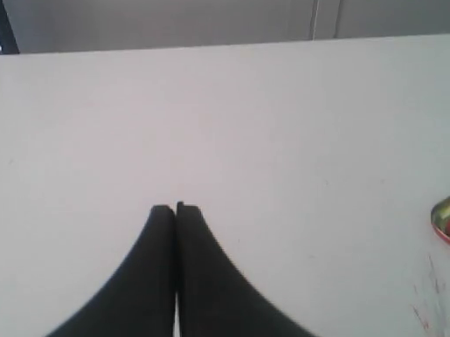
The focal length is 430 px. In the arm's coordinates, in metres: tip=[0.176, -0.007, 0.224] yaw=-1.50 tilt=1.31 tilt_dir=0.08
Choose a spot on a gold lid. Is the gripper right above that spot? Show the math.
Gold lid: pixel (441, 218)
Where the gripper would land: below the picture
Error right in the picture ~ 0.242 m
Error up in the picture ~ 0.192 m
Picture right, in the arm's axes = (cos(yaw), sin(yaw)) = (cos(-1.50), sin(-1.50)) = (0.071, -0.997)
Picture up, in the arm's axes = (-sin(yaw), cos(yaw)) = (0.997, 0.071)
Move = error right * picture right + error up * picture up = 0.242 * (0.071, -0.997) + 0.192 * (0.997, 0.071) = (0.209, -0.228) m
New position = tip + move = (0.176, -0.007) + (0.209, -0.228) = (0.385, -0.235) m
Length of the move = sqrt(0.209**2 + (-0.228)**2) = 0.309 m
Lined up (within 0.02 m)? 0.309 >= 0.02, so no
